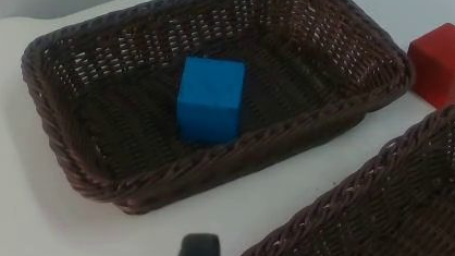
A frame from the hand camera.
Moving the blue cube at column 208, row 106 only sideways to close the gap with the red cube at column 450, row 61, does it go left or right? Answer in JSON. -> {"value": "right"}
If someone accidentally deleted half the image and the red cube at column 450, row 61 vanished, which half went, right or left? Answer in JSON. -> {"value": "right"}
